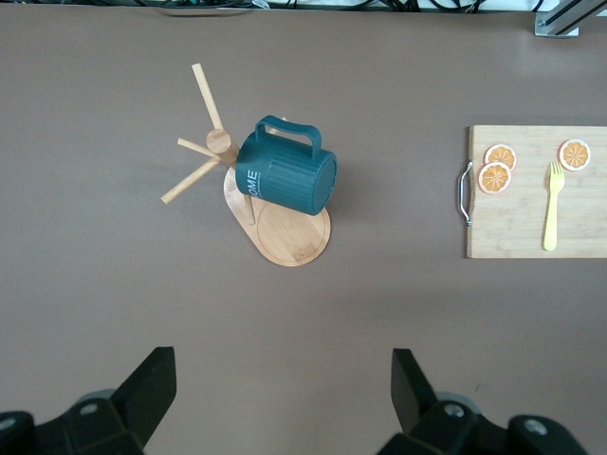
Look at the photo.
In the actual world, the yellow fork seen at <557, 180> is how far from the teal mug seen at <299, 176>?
about 0.524 metres

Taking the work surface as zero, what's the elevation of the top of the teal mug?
about 0.262 metres

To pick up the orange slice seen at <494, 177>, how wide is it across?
about 0.060 metres

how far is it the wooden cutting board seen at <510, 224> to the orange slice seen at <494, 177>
about 0.090 metres

